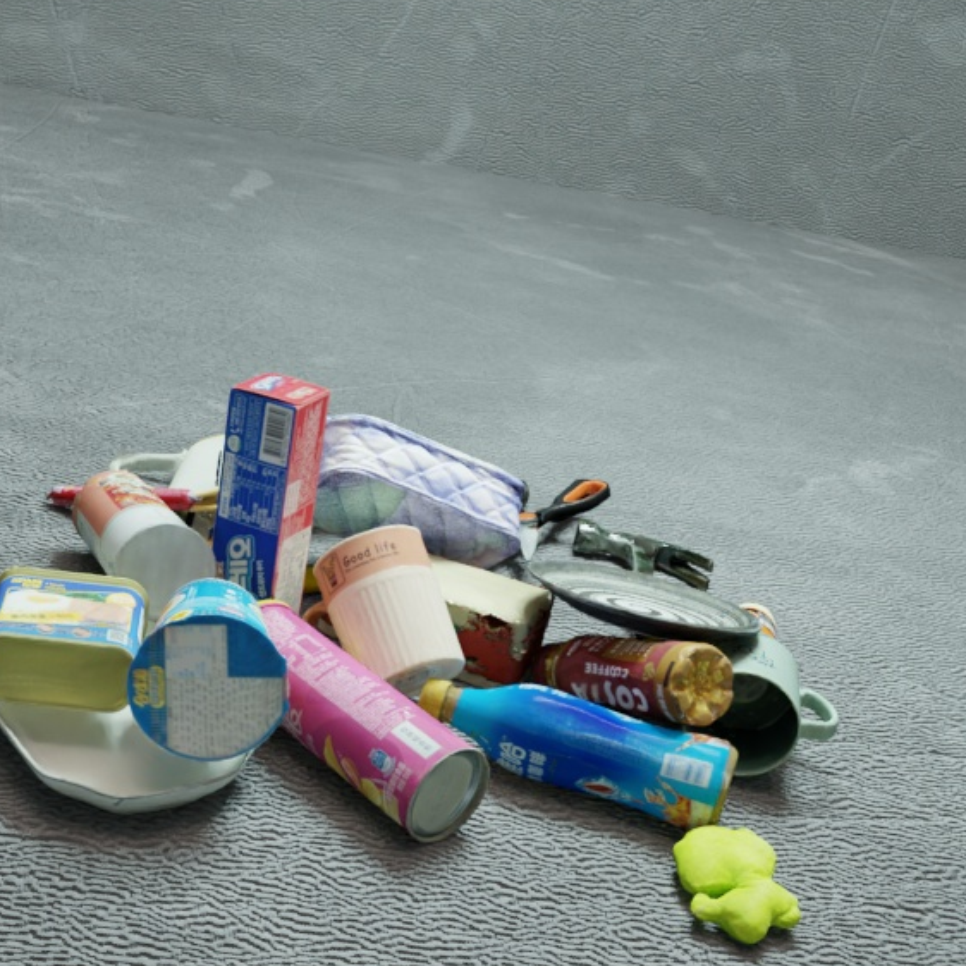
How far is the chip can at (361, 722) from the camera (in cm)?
105.2
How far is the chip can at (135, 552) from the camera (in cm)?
117.9
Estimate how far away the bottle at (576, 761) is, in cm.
108.1
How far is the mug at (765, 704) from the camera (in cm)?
116.4
